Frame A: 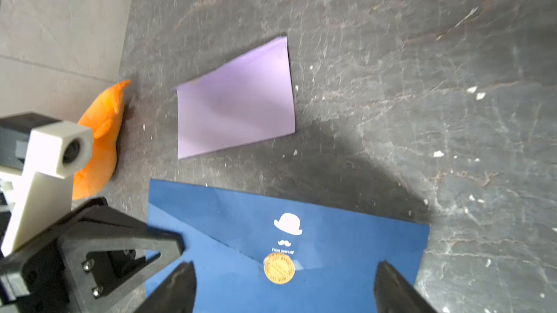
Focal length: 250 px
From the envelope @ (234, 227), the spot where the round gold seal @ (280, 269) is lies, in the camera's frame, 3 centimeters to the right, 3 centimeters down and 0 centimeters forward.
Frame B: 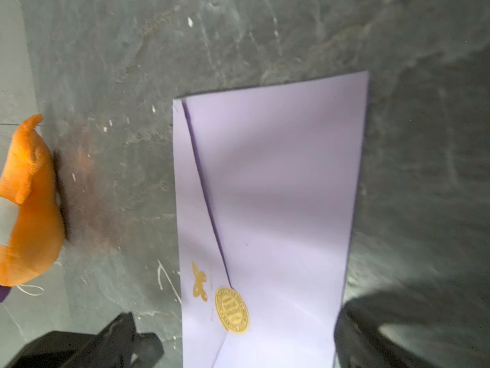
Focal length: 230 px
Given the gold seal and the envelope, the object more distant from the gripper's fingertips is the envelope.
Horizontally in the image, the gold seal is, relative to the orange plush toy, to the right.
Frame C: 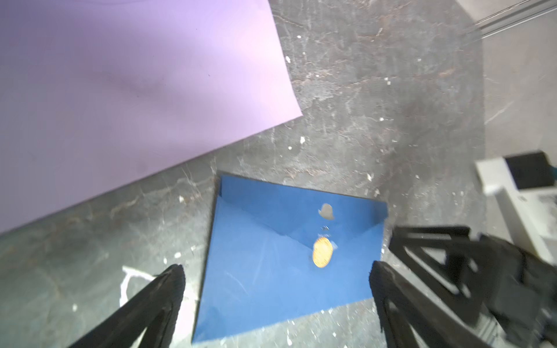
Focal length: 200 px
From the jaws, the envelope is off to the left as seen in the photo.
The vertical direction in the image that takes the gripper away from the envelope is up.
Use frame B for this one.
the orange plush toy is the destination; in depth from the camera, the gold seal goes farther
